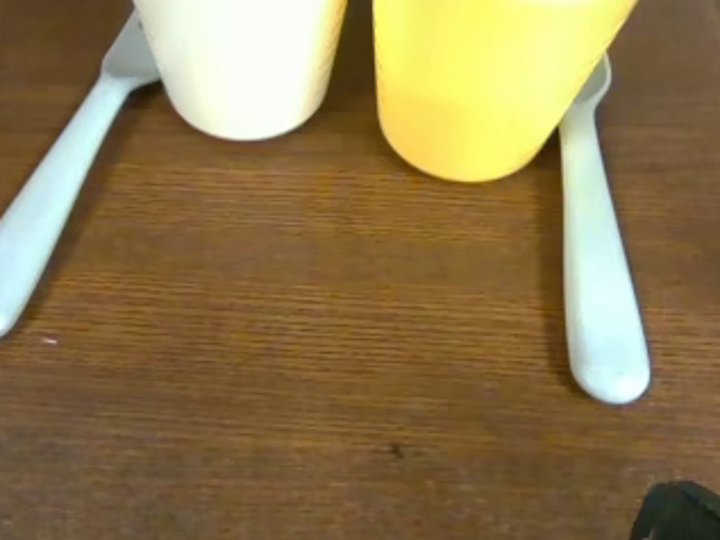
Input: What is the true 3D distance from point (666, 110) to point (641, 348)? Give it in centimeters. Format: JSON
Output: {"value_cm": 10.5}
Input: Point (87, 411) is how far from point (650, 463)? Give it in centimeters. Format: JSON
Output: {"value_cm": 15.3}
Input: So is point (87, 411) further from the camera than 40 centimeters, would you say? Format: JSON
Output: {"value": false}
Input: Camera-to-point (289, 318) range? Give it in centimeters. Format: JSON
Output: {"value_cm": 21.8}
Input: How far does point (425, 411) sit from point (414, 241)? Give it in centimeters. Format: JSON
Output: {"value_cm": 5.7}
